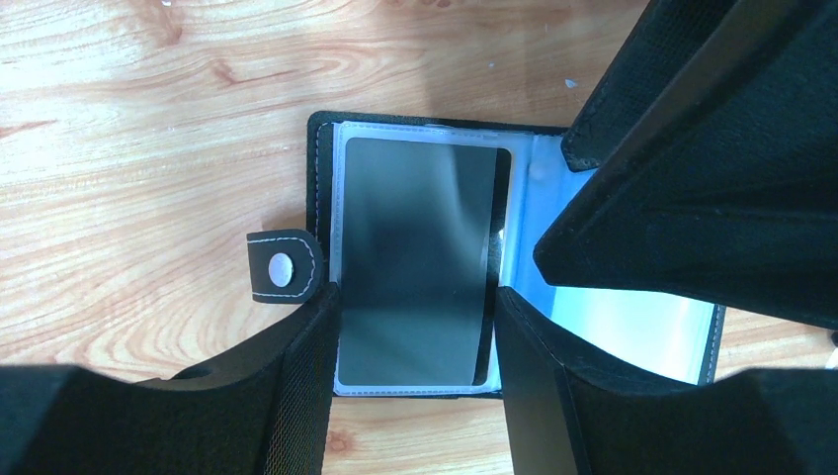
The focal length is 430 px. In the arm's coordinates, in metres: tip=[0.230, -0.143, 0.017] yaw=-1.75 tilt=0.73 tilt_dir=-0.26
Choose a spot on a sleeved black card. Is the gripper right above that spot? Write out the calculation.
Sleeved black card: at (420, 229)
Where the gripper would land: (424, 293)
Gap right in the picture ~ -0.002 m
Gap up in the picture ~ 0.023 m
Picture right, in the arm's axes = (cos(yaw), sin(yaw)) = (cos(-1.75), sin(-1.75)) = (-0.178, -0.984)
Picture up, in the arm's axes = (-sin(yaw), cos(yaw)) = (0.984, -0.178)
Move = gap right * picture right + gap up * picture up = -0.002 * (-0.178, -0.984) + 0.023 * (0.984, -0.178) = (0.023, -0.002) m
Target = tip + move = (0.230, -0.143) + (0.023, -0.002) = (0.253, -0.145) m
Length of the move = sqrt(0.023**2 + (-0.002)**2) = 0.023 m
Lined up (within 0.02 m)? 0.023 >= 0.02, so no
